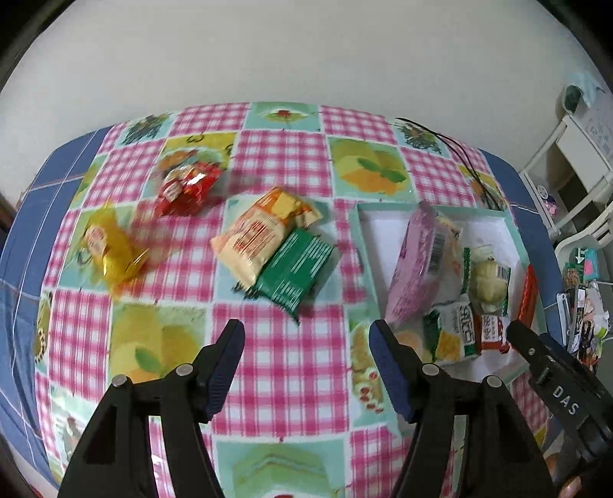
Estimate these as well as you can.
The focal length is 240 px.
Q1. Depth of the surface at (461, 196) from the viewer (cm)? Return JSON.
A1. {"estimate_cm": 30.8}

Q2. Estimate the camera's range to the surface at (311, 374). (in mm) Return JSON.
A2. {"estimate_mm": 195}

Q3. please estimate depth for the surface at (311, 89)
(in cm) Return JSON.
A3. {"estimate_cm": 32.9}

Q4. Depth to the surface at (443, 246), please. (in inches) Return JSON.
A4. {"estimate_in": 6.6}

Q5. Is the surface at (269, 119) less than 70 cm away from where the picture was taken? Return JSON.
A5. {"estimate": true}

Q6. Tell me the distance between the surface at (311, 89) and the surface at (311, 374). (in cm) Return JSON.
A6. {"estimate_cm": 42.4}

